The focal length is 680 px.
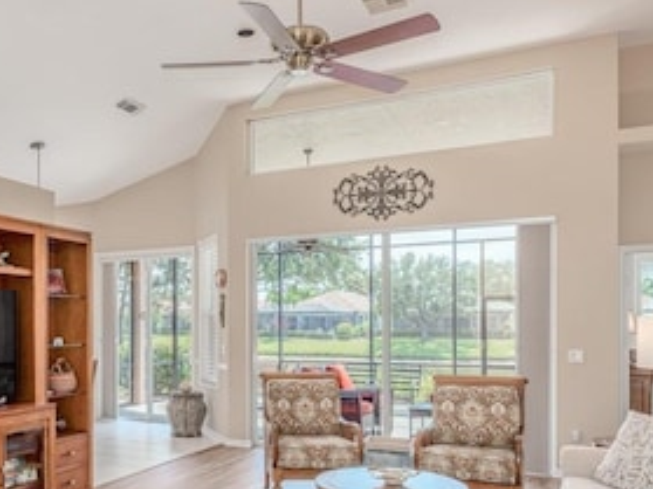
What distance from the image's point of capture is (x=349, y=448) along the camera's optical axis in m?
5.02

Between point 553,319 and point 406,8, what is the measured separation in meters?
3.05

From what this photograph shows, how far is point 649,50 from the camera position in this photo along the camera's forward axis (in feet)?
23.3

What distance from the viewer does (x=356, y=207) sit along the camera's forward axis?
23.5ft

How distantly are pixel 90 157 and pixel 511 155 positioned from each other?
4.19 m

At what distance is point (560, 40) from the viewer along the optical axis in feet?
22.2

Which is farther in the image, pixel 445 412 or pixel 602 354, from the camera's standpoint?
pixel 602 354

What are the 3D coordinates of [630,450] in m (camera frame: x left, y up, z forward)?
(-1.63, -1.17, 4.07)

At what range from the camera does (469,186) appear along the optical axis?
6.90m

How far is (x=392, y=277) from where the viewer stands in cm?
751

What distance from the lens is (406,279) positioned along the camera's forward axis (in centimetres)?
755

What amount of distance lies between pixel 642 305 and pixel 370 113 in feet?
10.5

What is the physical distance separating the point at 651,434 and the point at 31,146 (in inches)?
214

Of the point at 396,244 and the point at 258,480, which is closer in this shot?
the point at 258,480

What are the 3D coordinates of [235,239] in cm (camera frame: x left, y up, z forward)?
(103, 4, 746)

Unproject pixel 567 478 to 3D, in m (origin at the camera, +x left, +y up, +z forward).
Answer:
(-1.41, -1.43, 4.33)

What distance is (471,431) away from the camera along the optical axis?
16.6 feet

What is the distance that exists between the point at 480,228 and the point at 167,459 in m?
3.83

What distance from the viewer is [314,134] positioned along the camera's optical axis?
7.46 meters

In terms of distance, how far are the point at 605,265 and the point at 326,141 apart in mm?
2828

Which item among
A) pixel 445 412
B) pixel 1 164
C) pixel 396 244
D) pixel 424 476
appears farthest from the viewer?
pixel 396 244

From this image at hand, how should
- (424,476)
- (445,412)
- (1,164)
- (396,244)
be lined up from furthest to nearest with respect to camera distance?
1. (396,244)
2. (1,164)
3. (445,412)
4. (424,476)
